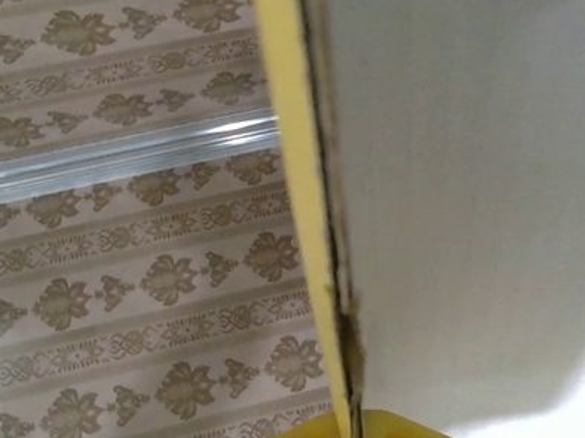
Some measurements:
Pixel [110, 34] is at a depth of 63 centimeters.
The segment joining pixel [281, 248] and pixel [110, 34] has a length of 32 centimeters.
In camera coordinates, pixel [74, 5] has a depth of 58 centimeters.
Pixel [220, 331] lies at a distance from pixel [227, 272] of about 8 centimeters.
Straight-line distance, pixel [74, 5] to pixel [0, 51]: 10 centimeters.
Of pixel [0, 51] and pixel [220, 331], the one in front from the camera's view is pixel [0, 51].
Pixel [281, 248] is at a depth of 77 centimeters.
